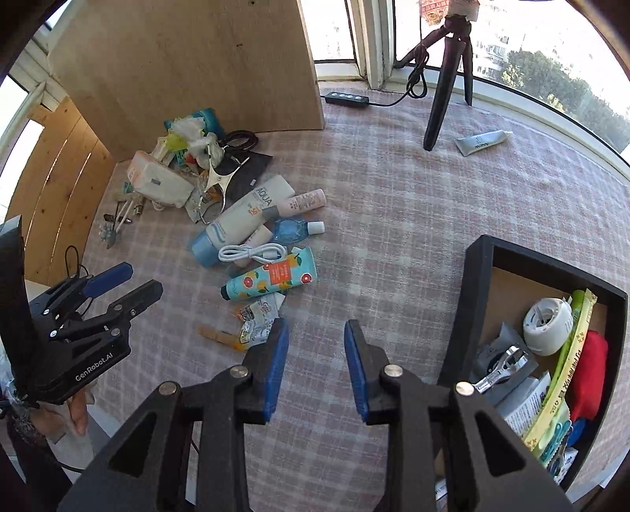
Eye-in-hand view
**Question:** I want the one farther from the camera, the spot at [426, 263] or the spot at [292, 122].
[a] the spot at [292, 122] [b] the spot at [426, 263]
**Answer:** a

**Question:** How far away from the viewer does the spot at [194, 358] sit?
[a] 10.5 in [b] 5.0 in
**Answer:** a

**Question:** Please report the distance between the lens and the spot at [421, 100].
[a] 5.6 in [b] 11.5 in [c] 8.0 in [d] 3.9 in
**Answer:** b

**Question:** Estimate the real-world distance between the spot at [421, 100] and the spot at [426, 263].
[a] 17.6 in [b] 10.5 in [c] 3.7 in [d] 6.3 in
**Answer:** b

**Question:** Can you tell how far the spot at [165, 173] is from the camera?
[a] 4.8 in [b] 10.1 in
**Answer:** b

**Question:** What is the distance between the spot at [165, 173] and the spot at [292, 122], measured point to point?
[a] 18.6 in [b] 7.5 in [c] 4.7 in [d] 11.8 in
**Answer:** b

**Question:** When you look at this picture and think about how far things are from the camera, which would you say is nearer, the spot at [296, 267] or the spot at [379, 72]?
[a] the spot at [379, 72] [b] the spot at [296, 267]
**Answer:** b

